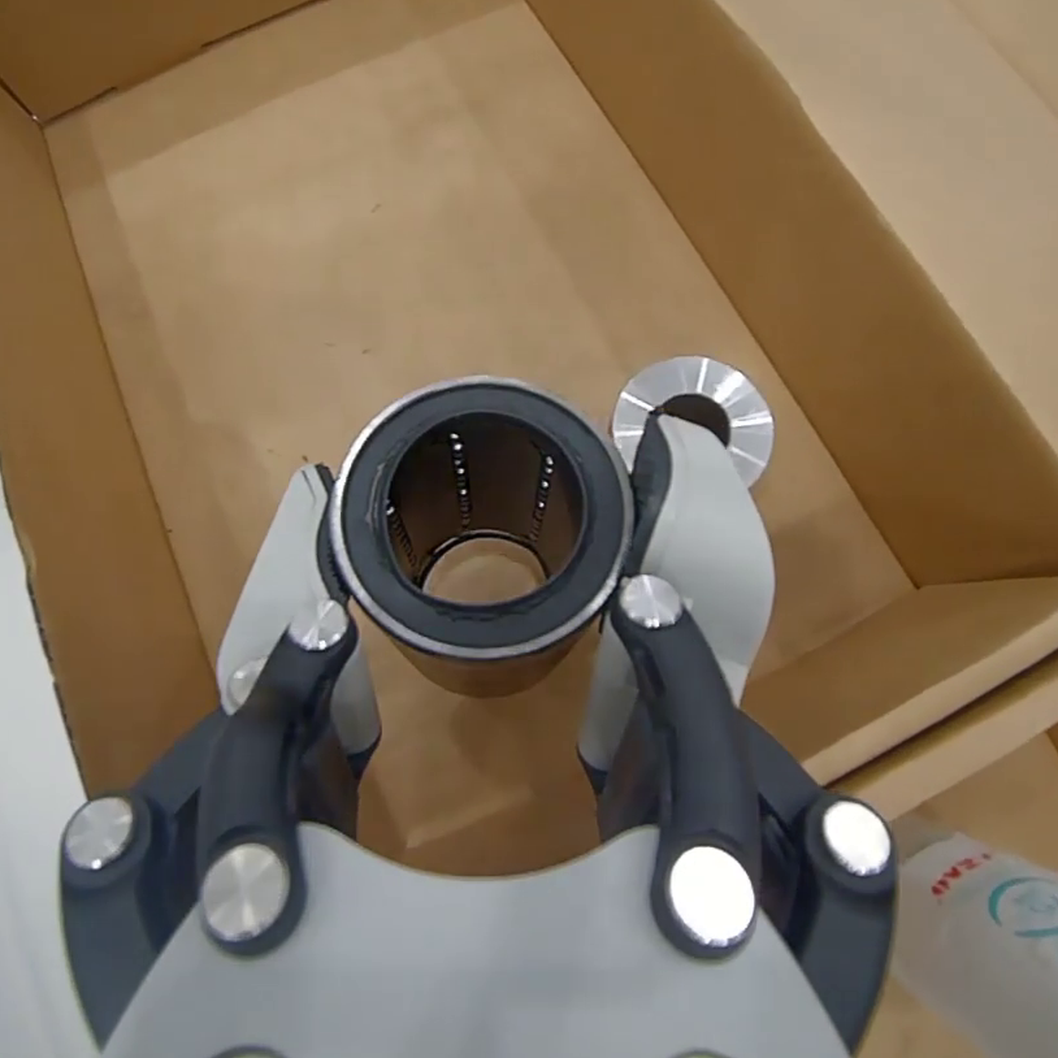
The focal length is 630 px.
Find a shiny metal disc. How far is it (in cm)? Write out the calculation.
Position in the image: (736, 416)
Edges: (617, 405), (772, 427)
Size in the image = √((772 - 617)² + (427 - 405)²) = 157 px
Physical size ≈ 3.8 cm
Distance from the camera = focal length · physical size / size in the image = 630 · 3.8 / 157 = 15.2 cm
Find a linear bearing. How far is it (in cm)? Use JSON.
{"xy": [482, 623], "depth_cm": 10.0}
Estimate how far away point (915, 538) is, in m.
0.17
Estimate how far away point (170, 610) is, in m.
0.18
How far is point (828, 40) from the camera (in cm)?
17.2
